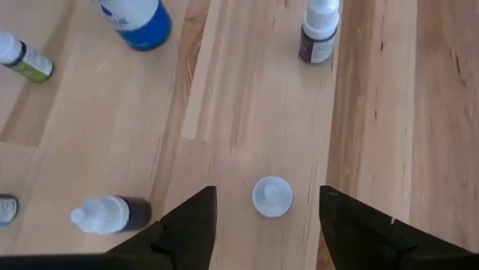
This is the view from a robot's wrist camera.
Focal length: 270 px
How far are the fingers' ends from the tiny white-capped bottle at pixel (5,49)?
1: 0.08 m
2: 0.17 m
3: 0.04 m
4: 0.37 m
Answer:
2
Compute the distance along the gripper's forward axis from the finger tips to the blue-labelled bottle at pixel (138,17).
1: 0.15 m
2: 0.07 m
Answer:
2
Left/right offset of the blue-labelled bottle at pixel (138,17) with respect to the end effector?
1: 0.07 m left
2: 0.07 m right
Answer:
1
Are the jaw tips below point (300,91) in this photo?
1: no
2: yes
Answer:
2
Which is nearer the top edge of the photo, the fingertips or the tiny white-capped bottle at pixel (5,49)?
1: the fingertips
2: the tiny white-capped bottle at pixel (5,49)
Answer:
2
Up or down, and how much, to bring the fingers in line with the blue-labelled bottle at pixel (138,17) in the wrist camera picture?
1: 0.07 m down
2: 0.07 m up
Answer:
2
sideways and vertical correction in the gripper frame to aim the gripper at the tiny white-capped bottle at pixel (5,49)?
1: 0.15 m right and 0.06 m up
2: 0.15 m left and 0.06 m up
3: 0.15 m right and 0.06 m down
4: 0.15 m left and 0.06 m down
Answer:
2
